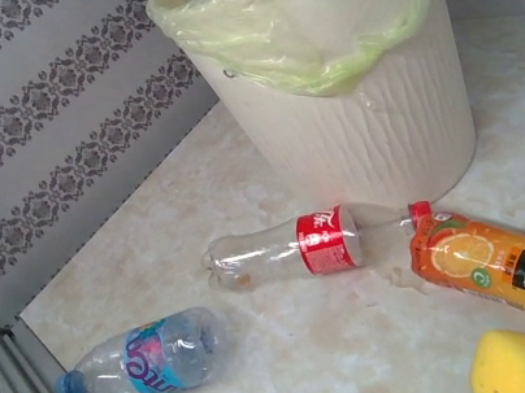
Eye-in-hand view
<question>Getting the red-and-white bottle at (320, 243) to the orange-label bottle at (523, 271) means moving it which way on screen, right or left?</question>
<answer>Right.</answer>
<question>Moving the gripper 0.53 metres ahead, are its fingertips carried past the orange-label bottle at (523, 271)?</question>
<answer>Yes.</answer>
